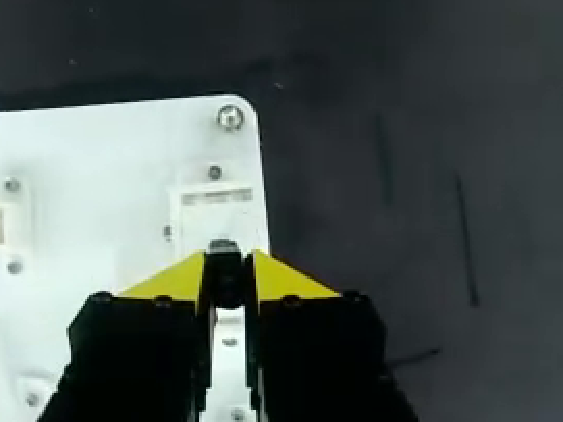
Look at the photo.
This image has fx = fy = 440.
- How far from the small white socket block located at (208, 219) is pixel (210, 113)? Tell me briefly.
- It comes to 1.7 inches.
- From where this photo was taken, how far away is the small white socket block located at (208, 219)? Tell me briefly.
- 5.3 inches.
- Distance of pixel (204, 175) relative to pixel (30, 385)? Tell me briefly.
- 4.3 inches
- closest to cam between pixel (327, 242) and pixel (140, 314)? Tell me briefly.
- Going with pixel (140, 314).
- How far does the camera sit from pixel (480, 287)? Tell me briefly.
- Somewhere near 6.7 inches.
